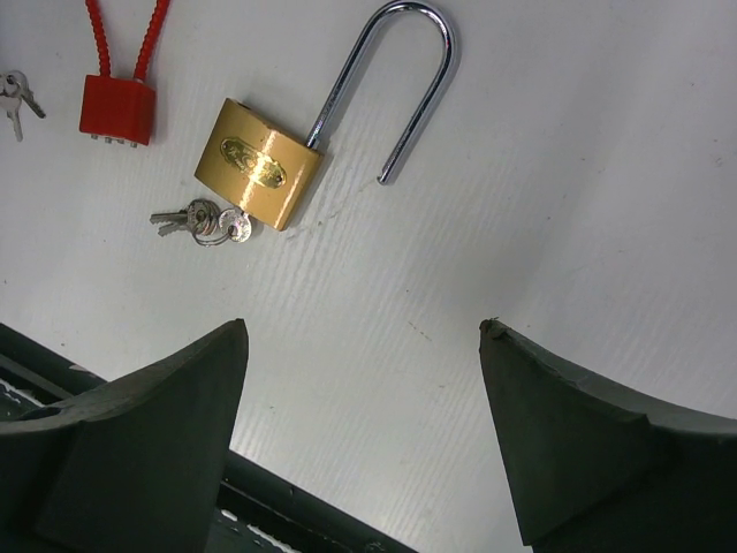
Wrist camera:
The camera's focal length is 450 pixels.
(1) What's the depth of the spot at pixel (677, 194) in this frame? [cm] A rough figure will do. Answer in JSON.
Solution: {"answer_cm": 19}
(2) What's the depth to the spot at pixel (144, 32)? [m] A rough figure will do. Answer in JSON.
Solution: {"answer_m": 0.24}
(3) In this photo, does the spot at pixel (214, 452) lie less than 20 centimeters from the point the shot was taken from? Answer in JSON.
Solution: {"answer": true}
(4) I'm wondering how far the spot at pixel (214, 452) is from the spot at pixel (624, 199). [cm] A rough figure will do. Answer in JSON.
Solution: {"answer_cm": 19}
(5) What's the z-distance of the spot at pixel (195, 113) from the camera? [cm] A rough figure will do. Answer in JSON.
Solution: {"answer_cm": 24}
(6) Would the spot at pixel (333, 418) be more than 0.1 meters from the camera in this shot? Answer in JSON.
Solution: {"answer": true}
